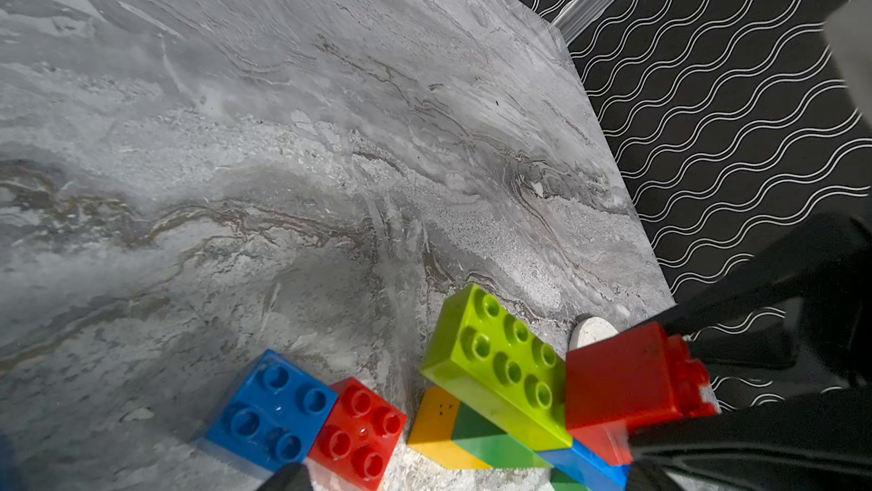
Query: Please say whether the blue brick located at [278, 408] is narrow enough for gripper fingers that open to 2 cm. True or false?
Result: False.
Query: Does the lime green oblong brick located at [489, 361] measure less than 2 cm in width? True or false?
Result: False.
Query: The blue brick located at [278, 408] is where the lime green oblong brick located at [489, 361] has to end up. Which way does it move, left or right?
Result: Left.
